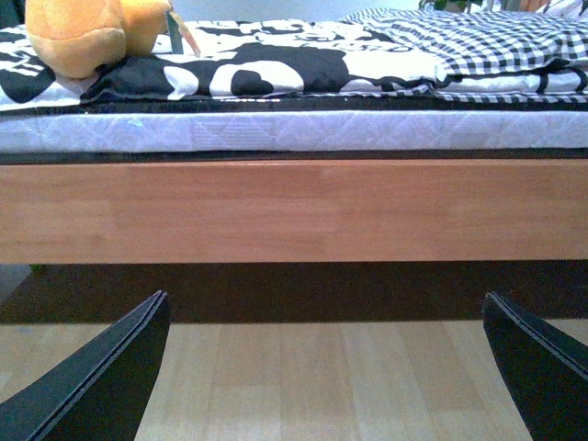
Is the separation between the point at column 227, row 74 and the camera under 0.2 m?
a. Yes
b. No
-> b
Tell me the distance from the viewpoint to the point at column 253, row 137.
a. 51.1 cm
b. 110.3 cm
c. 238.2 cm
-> a
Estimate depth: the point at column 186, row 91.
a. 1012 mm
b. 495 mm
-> b
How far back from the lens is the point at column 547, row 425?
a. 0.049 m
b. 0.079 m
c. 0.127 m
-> b
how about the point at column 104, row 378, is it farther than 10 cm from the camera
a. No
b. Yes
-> a
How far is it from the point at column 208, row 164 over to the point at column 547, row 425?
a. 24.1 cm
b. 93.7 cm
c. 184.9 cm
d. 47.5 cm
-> d
